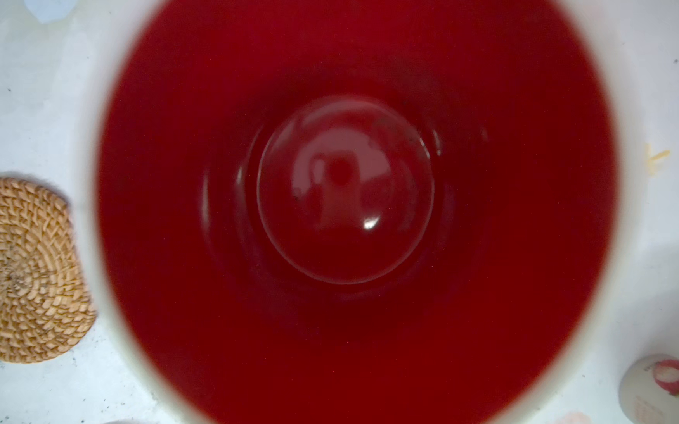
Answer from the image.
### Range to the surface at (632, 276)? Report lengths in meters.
0.157 meters

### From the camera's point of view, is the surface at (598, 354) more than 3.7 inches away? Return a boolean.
True

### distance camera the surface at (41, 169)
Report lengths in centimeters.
15.8 centimeters

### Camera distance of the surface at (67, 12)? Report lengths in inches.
6.1 inches

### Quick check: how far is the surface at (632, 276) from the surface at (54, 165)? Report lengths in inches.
14.0 inches

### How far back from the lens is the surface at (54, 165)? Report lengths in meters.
0.158 meters

